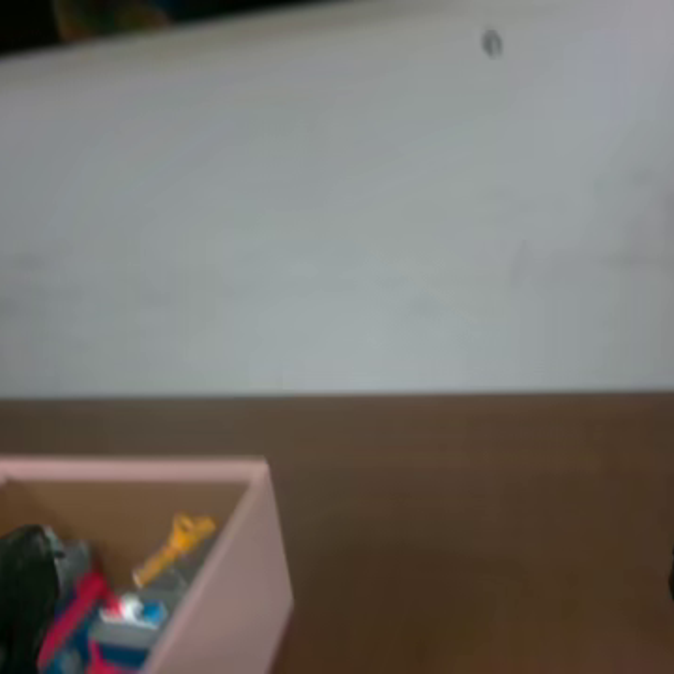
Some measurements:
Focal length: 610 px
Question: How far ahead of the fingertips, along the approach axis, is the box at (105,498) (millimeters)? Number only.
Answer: 228

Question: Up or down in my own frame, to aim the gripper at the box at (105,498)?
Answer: down

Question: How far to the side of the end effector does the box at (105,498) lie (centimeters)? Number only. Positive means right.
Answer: -15.3

